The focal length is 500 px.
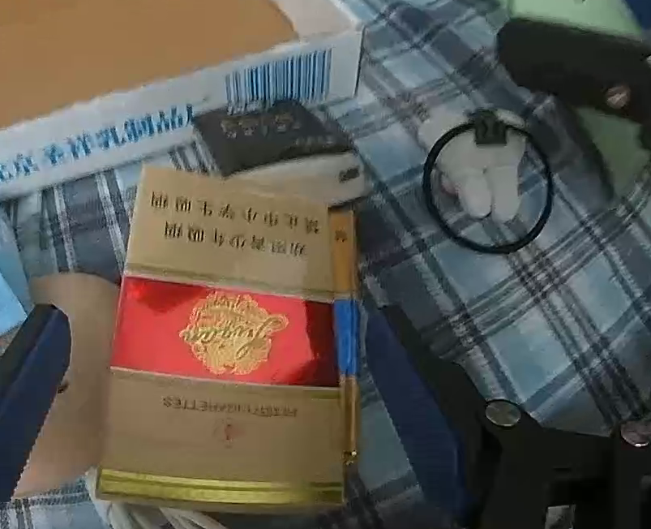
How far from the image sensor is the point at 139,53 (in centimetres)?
24.7

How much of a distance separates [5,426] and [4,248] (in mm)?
98

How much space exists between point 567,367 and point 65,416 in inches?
6.55

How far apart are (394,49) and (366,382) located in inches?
7.25

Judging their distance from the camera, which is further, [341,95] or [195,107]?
[341,95]

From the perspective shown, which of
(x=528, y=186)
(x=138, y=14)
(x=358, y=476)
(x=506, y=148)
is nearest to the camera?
(x=358, y=476)

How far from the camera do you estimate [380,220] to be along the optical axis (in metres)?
0.20

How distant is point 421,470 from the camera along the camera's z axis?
8.5 centimetres

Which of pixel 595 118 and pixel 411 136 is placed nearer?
pixel 595 118

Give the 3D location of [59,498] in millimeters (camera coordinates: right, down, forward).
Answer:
(-79, 80, 132)

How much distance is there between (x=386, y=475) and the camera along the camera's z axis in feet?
0.48

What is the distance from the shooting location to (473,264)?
0.618ft

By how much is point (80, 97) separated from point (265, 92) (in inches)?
4.12

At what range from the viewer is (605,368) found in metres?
0.17

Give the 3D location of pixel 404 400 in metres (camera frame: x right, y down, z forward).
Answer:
(0.016, 0.027, 0.095)

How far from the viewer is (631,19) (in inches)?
5.18

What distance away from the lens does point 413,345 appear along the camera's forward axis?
0.10 metres

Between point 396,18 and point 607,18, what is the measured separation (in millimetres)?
167

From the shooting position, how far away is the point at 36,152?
0.17m

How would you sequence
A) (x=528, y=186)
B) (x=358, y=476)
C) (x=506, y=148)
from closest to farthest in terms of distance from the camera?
(x=358, y=476) < (x=506, y=148) < (x=528, y=186)

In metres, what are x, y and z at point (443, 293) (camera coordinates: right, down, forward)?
(0.044, 0.011, 0.182)

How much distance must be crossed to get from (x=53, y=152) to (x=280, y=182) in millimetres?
101

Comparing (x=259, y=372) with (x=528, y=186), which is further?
(x=528, y=186)
